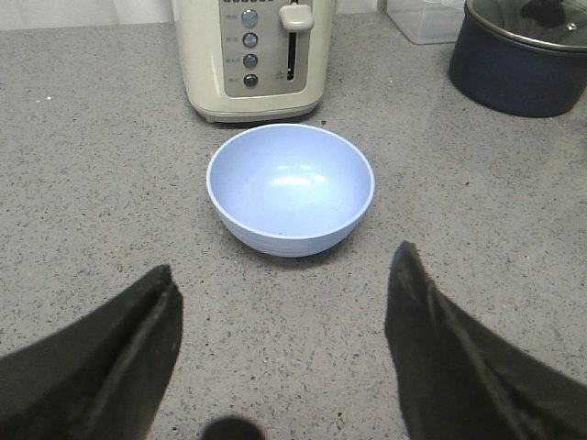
nearer the camera, the spot at pixel x=225, y=48 or the spot at pixel x=44, y=363: the spot at pixel x=44, y=363
distance from the spot at pixel x=225, y=48 to the spot at pixel x=44, y=363: 0.380 m
closer: the spot at pixel x=225, y=238 or the spot at pixel x=313, y=113: the spot at pixel x=225, y=238
camera depth of the spot at pixel x=254, y=261: 0.366 m
the spot at pixel x=332, y=97 or the spot at pixel x=108, y=159 farther away: the spot at pixel x=332, y=97
spatial distance the spot at pixel x=313, y=113 to the spot at pixel x=332, y=97: 0.041 m
